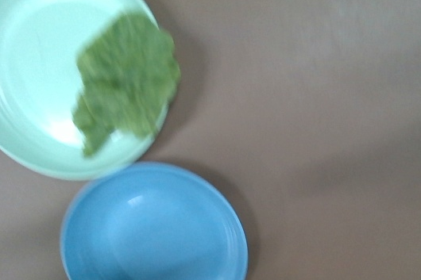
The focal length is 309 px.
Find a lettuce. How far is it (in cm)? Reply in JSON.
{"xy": [125, 78], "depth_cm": 29.6}
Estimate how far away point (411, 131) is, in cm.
32.5
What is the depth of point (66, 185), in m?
0.335
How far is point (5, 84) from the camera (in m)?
0.304
